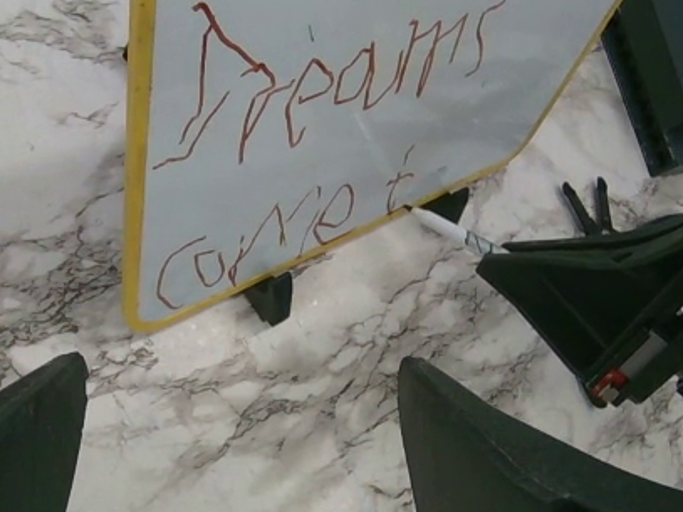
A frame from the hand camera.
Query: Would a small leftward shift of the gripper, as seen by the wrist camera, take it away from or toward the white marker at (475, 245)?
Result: Away from
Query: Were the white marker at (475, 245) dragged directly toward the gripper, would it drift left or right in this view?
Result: Left
